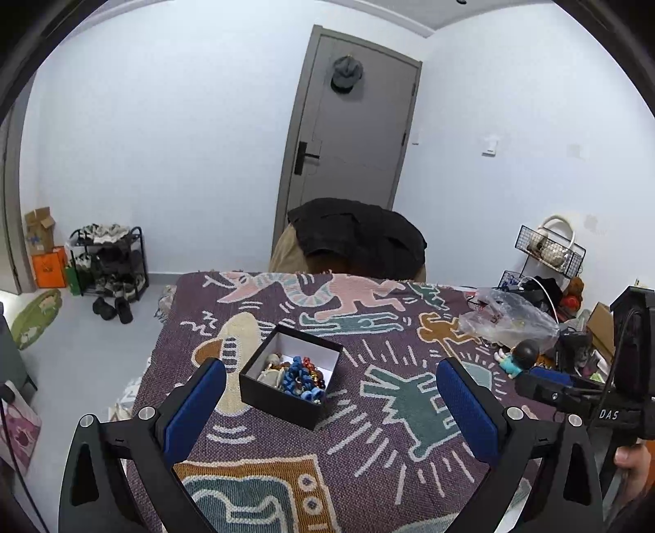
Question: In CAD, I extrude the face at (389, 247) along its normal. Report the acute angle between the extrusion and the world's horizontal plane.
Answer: 39 deg.

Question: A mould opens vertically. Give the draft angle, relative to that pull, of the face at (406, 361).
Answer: 90 deg.

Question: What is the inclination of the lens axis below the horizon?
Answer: 24 deg.

